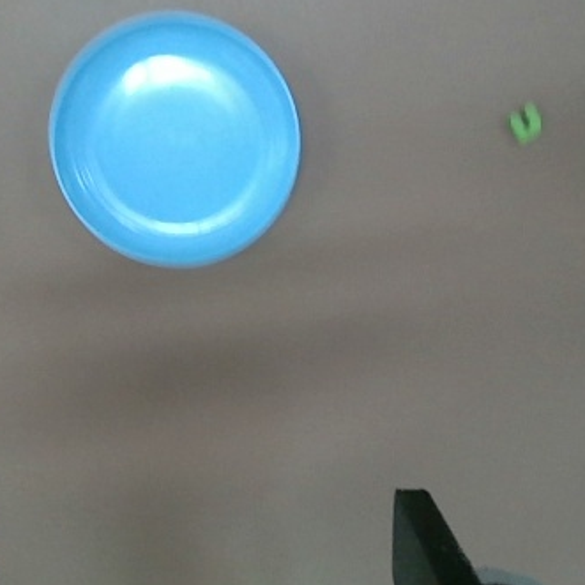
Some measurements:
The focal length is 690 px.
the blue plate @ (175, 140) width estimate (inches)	7.9
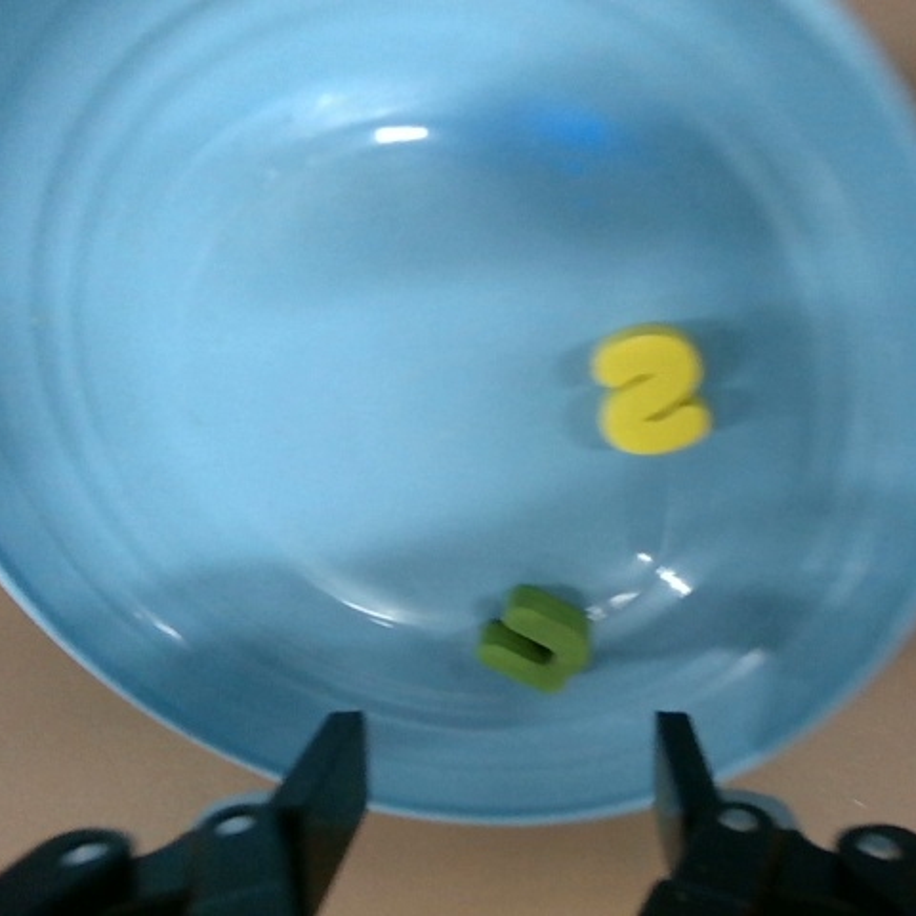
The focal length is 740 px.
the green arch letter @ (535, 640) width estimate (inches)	0.9
